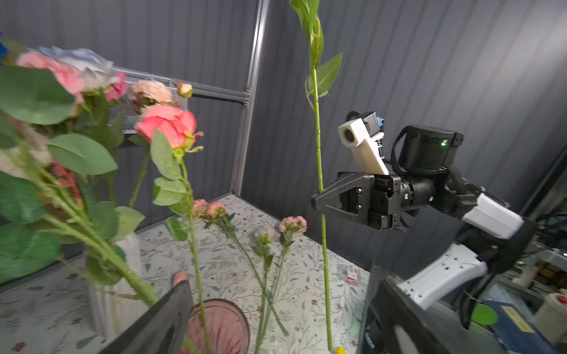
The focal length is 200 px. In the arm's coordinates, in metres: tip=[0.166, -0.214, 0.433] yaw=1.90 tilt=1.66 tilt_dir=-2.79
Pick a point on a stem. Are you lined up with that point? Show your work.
Stem: pixel (314, 69)
Spot straight below the gripper: below the image
Offset right in the image ≈ 0.017 m
Offset up in the image ≈ 0.201 m
Image right, in the arm's axes = (cos(yaw), sin(yaw)) = (cos(1.90), sin(1.90)) = (-0.323, 0.946)
Image up, in the arm's axes = (-sin(yaw), cos(yaw)) = (-0.946, -0.323)
Move = offset right · image right + offset up · image up = 0.017 · (-0.323, 0.946) + 0.201 · (-0.946, -0.323) = (-0.196, -0.049) m
New position = tip + move = (0.166, -0.214) + (-0.196, -0.049) = (-0.030, -0.263) m
Length of the move = √((-0.196)² + (-0.049)²) = 0.202 m
Lined up (within 0.02 m)? 0.202 ≥ 0.02, so no
